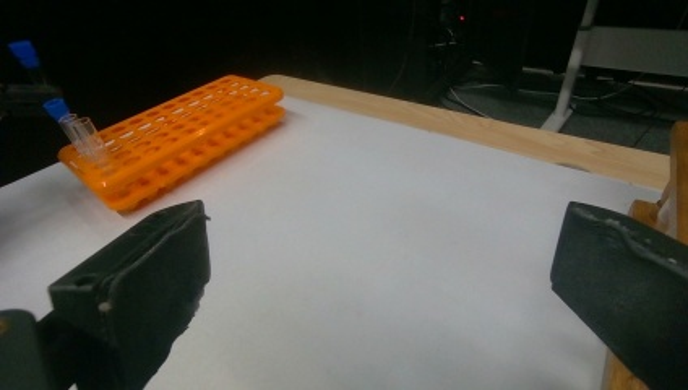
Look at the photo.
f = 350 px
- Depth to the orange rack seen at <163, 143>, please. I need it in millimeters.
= 377
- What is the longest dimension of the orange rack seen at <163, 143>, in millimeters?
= 235
